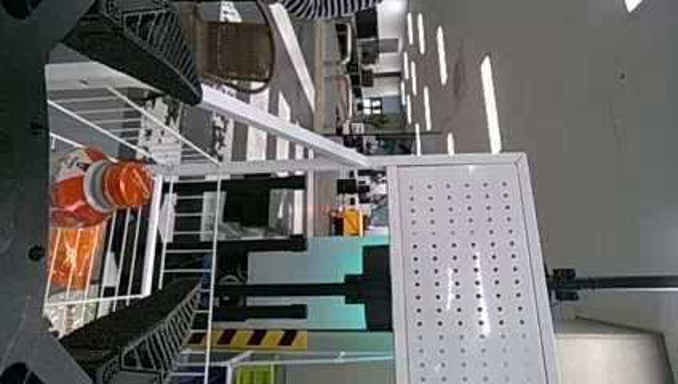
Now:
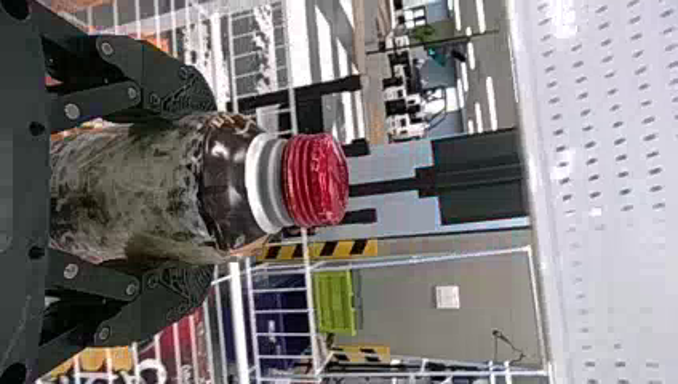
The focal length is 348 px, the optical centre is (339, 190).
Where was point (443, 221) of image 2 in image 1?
[368, 326]
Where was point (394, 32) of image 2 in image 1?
[351, 119]
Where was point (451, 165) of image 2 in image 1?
[377, 275]
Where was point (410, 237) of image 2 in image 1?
[340, 332]
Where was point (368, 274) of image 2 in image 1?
[294, 369]
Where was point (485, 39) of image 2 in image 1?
[429, 138]
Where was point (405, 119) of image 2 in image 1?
[354, 198]
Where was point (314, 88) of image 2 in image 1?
[262, 182]
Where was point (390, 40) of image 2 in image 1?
[347, 126]
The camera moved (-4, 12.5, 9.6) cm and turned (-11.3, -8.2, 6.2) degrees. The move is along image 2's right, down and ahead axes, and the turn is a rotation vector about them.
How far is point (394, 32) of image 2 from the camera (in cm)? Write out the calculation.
Same point in image 1: (351, 119)
Lens distortion: small
Without the rotation = (351, 119) rotated by (11.3, 8.2, -6.2) degrees = (392, 38)
Disparity in y = 38 − 32 = 6 px, too small to triangulate
Estimated depth ≈ 820.5 cm
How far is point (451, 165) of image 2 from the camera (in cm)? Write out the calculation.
Same point in image 1: (377, 275)
Lens distortion: small
Without the rotation = (377, 275) rotated by (11.3, 8.2, -6.2) degrees = (432, 199)
Disparity in y = 199 − 165 = 34 px
Pixels from centre = 199 − 190 = 9 px
Depth = (focal length × move down − pixels from centre × move ahead) / disparity = (348 × 12.5 − 9 × 9.6) / 34 = (4350 − 86.4) / 34 = 4263.6 / 34 = 125.4 cm
